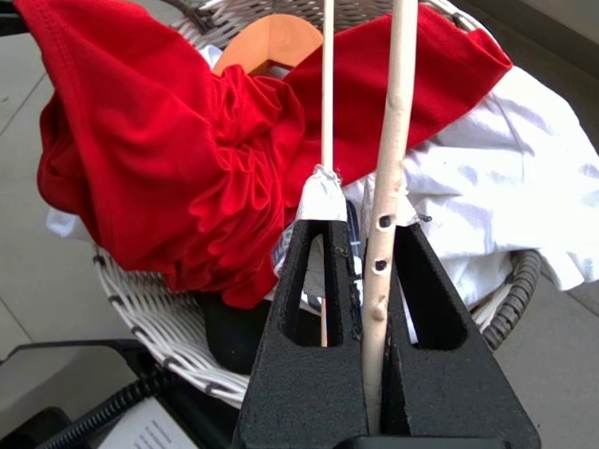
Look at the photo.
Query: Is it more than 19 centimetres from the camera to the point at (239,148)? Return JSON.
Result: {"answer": true}
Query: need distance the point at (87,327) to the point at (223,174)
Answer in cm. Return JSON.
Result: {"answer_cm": 63.8}
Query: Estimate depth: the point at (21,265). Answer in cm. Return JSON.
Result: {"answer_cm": 93.3}
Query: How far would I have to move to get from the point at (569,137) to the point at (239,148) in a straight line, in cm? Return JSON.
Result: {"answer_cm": 21.6}
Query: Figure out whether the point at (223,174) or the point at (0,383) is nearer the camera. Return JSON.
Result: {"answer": "point at (223,174)"}
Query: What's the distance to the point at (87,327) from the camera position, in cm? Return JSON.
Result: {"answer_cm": 86.7}
